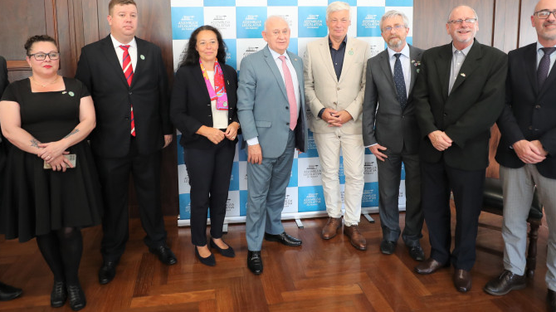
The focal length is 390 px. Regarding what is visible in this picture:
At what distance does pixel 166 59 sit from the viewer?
364 cm

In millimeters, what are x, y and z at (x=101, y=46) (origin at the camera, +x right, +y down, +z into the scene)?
(-1217, -759, 2621)

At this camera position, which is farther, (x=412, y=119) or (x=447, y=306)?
(x=412, y=119)

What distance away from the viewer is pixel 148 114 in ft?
8.85

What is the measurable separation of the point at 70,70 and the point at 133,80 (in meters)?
1.38

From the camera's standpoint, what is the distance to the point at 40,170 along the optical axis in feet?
6.83

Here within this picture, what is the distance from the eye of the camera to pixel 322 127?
3225 mm

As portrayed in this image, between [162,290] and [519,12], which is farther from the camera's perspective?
[519,12]

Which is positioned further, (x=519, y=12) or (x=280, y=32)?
(x=519, y=12)

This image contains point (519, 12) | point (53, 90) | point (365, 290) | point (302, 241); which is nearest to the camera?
point (53, 90)

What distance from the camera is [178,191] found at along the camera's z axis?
3.70 m

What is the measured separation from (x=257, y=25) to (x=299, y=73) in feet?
2.82

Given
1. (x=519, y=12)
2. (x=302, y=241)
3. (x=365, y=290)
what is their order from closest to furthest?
(x=365, y=290)
(x=302, y=241)
(x=519, y=12)

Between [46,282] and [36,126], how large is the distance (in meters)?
1.16

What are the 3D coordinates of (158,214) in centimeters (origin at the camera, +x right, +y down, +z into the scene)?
(-91, 44, 295)

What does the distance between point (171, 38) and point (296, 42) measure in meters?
1.17

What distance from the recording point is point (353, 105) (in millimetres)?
3106

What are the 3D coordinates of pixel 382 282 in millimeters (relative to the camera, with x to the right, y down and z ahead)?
(683, 827, 2663)

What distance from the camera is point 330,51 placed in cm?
316

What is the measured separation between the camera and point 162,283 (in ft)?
8.59

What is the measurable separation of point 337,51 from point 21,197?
2404 millimetres

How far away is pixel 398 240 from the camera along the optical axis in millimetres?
3345

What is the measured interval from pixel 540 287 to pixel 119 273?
9.12 ft
